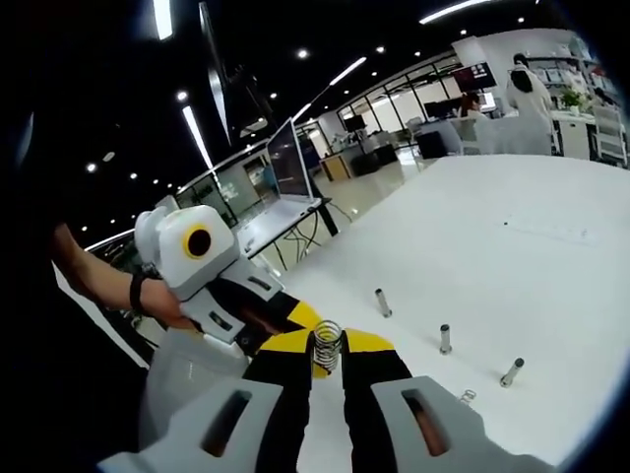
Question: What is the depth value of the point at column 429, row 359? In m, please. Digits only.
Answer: 0.22

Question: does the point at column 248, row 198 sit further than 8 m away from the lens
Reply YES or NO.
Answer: NO

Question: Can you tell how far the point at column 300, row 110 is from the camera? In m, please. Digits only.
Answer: 5.05

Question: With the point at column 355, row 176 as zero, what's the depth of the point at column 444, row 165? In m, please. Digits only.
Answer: -4.02

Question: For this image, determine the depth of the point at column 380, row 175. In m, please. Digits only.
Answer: 4.05

